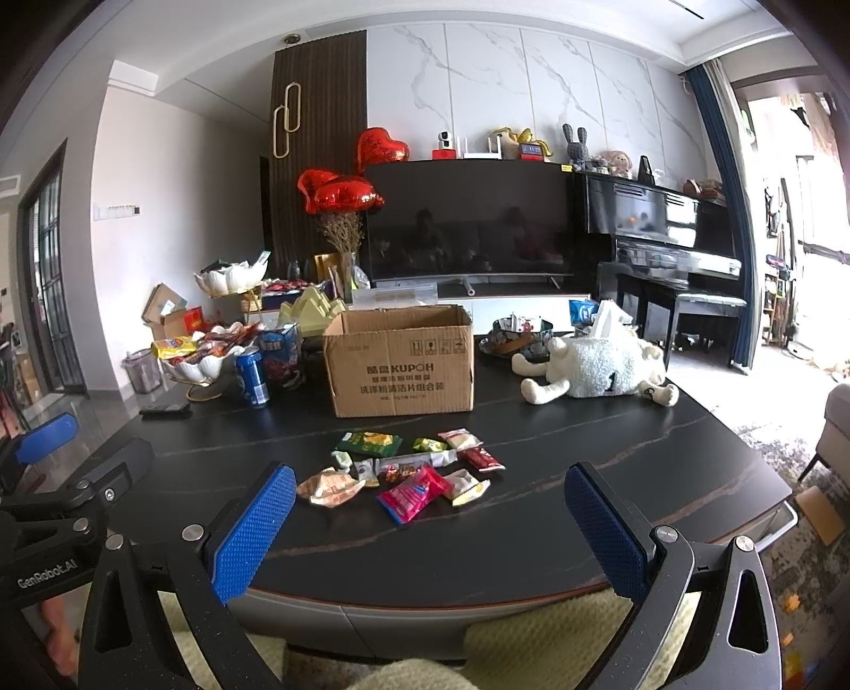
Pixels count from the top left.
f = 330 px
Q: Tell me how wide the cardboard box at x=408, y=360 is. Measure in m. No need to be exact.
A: 0.23 m
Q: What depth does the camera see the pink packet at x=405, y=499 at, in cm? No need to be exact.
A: 34 cm
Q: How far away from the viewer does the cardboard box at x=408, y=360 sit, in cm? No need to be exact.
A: 50 cm
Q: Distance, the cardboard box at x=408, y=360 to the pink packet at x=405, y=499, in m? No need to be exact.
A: 0.22 m
